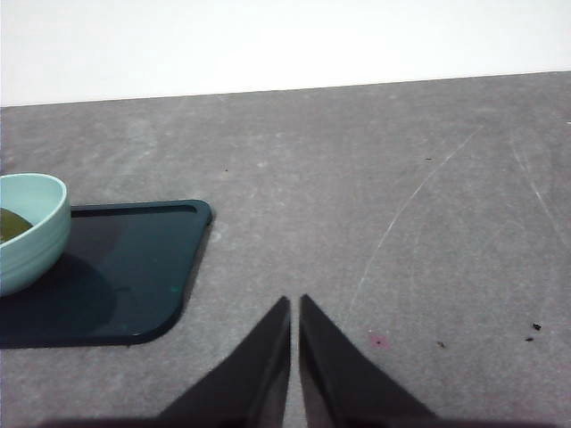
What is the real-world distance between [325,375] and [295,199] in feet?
1.029

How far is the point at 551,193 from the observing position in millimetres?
365

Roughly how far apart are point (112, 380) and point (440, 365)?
190 millimetres

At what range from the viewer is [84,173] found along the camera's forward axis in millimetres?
467

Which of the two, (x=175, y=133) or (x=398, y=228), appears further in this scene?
(x=175, y=133)

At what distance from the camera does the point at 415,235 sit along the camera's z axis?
1.075 ft

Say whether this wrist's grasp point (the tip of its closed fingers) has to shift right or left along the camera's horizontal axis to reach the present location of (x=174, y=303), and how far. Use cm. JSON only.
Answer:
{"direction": "left", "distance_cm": 8.2}

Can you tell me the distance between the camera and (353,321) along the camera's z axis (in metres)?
0.260

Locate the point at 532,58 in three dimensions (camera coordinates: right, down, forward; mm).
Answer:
(376, -243, 633)

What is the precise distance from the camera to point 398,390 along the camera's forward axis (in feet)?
0.242

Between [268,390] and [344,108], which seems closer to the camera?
[268,390]

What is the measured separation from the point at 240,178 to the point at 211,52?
0.312 m

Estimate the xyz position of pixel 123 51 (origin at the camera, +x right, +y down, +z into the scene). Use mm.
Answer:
(-268, -257, 642)

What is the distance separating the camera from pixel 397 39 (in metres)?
0.624

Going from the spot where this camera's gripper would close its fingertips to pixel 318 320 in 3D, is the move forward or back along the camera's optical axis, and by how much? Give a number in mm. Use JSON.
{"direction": "back", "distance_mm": 20}

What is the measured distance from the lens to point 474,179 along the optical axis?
39.3 cm

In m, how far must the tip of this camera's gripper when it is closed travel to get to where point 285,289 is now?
0.168

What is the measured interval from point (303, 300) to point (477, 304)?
190 millimetres

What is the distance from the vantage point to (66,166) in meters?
0.487

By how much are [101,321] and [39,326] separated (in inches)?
1.65

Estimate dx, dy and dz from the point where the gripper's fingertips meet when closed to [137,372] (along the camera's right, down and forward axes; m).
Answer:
(-0.093, 0.065, 0.117)

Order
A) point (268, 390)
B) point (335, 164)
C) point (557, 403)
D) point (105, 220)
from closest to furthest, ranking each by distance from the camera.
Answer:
1. point (268, 390)
2. point (557, 403)
3. point (105, 220)
4. point (335, 164)

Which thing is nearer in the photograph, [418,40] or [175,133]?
[175,133]

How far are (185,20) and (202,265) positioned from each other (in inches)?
18.07

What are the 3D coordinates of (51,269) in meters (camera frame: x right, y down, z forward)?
(-0.191, 0.045, 0.320)

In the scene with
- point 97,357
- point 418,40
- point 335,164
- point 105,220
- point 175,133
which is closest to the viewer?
point 97,357

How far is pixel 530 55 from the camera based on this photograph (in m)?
0.632
